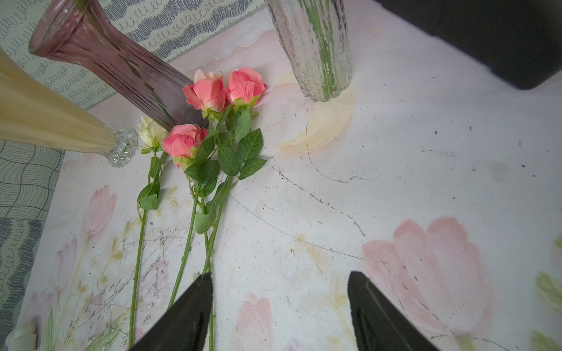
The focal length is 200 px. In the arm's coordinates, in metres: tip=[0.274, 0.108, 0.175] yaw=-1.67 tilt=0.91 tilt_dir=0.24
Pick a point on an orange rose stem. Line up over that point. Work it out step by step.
Orange rose stem: pixel (196, 198)
Where the gripper would land: (332, 266)
Error right in the picture ≈ -0.208 m
Error up in the picture ≈ 0.091 m
Picture right, in the arm's axes = (cos(yaw), sin(yaw)) = (cos(-1.67), sin(-1.67)) = (-0.099, -0.995)
Picture up, in the arm's axes = (-sin(yaw), cos(yaw)) = (0.995, -0.099)
Move = error right × picture right + error up × picture up = -0.208 × (-0.099, -0.995) + 0.091 × (0.995, -0.099) = (0.111, 0.198) m
New position = tip + move = (0.274, 0.108) + (0.111, 0.198) = (0.385, 0.306) m
Distance to move = √(0.111² + 0.198²) = 0.227 m
Already lined up (within 0.02 m)? 0.227 ≥ 0.02, so no
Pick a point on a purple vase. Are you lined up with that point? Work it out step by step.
Purple vase: pixel (77, 37)
Where the gripper would land: (332, 266)
Error right in the picture ≈ -0.220 m
Error up in the picture ≈ 0.213 m
Picture right, in the arm's axes = (cos(yaw), sin(yaw)) = (cos(-1.67), sin(-1.67)) = (-0.099, -0.995)
Picture up, in the arm's axes = (-sin(yaw), cos(yaw)) = (0.995, -0.099)
Move = error right × picture right + error up × picture up = -0.220 × (-0.099, -0.995) + 0.213 × (0.995, -0.099) = (0.234, 0.198) m
New position = tip + move = (0.274, 0.108) + (0.234, 0.198) = (0.508, 0.306) m
Distance to move = √(0.234² + 0.198²) = 0.307 m
Lined up (within 0.02 m)? 0.307 ≥ 0.02, so no
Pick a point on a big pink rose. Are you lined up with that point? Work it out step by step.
Big pink rose: pixel (246, 87)
Where the gripper would land: (332, 266)
Error right in the picture ≈ -0.108 m
Error up in the picture ≈ 0.250 m
Picture right, in the arm's axes = (cos(yaw), sin(yaw)) = (cos(-1.67), sin(-1.67)) = (-0.099, -0.995)
Picture up, in the arm's axes = (-sin(yaw), cos(yaw)) = (0.995, -0.099)
Move = error right × picture right + error up × picture up = -0.108 × (-0.099, -0.995) + 0.250 × (0.995, -0.099) = (0.259, 0.083) m
New position = tip + move = (0.274, 0.108) + (0.259, 0.083) = (0.533, 0.191) m
Distance to move = √(0.259² + 0.083²) = 0.272 m
Lined up (within 0.02 m)? 0.272 ≥ 0.02, so no
